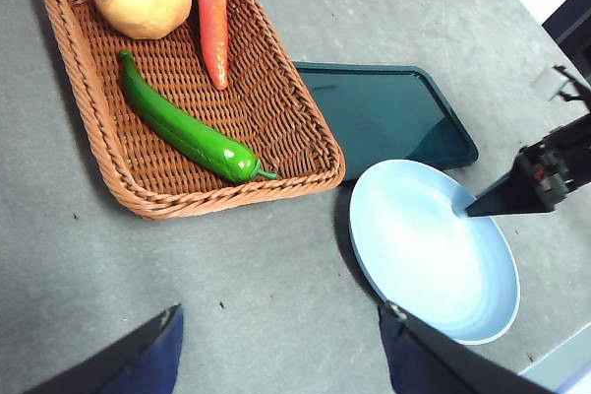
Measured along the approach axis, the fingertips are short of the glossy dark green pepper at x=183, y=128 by 0.240 metres.
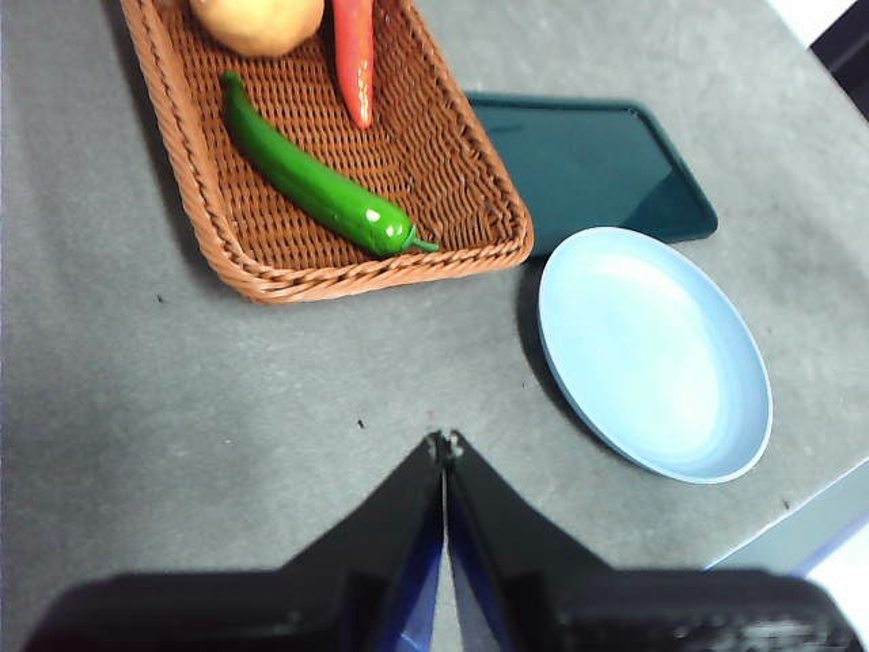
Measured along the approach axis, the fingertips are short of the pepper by 0.243 metres.
